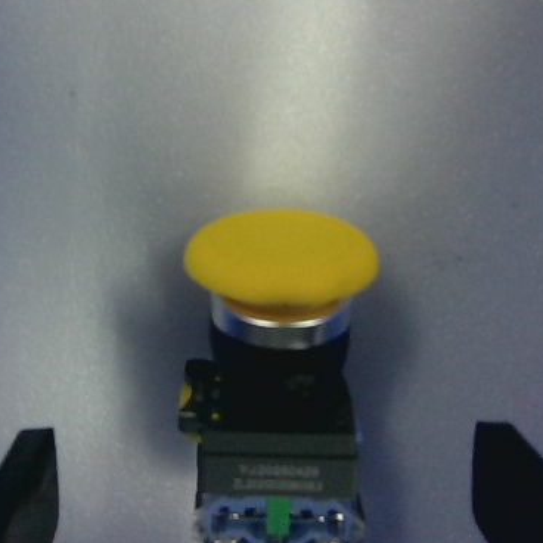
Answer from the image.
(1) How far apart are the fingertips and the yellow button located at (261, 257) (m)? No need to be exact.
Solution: 0.05
